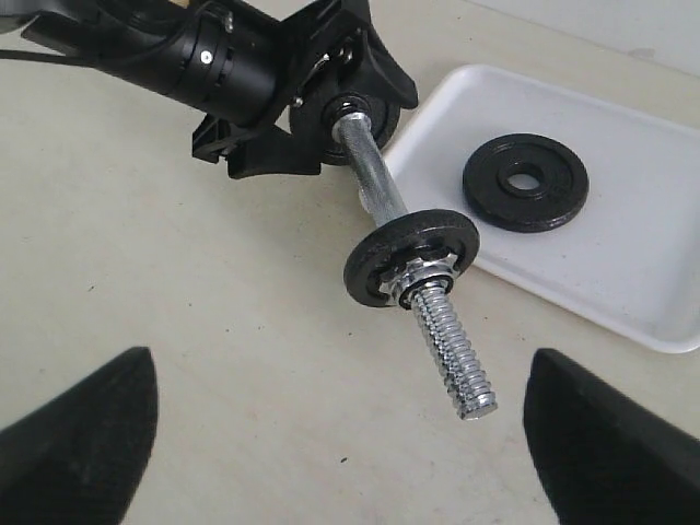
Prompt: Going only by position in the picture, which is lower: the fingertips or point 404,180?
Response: the fingertips

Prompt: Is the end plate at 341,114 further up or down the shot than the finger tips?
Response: up

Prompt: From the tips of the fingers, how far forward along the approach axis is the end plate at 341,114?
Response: 324 mm

